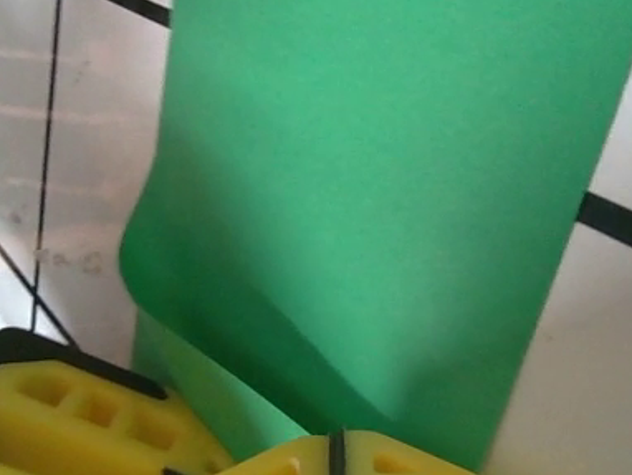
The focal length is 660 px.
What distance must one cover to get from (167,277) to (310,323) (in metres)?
0.047

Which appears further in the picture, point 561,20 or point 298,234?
point 298,234

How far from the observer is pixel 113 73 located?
15.8cm

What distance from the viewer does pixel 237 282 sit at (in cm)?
13.1

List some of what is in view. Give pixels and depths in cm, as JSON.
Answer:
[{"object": "layer beneath", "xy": [426, 75], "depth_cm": 9.2}]

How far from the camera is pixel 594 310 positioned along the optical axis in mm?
78

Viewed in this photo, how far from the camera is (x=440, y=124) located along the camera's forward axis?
0.091 meters

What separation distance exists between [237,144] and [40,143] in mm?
96

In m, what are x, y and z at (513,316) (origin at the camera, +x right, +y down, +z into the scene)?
(0.026, 0.010, 0.086)

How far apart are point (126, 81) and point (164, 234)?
3.8cm

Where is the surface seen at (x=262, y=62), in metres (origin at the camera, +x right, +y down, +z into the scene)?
(-0.010, -0.032, 0.117)

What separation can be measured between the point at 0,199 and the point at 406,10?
0.590 feet

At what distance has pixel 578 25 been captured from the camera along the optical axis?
0.248 feet

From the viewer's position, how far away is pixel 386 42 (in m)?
0.097

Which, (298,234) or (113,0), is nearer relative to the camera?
(298,234)

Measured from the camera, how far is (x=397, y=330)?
0.333 feet

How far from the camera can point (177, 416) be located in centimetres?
14.0
